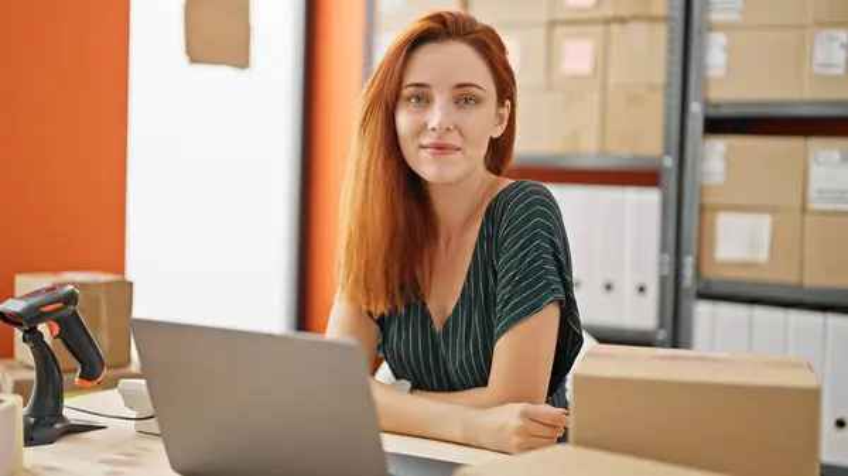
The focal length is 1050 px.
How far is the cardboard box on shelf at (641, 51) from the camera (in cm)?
320.3
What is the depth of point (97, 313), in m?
2.072
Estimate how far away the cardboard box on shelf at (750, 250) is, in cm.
313.5
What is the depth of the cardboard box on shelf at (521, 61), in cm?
334.0
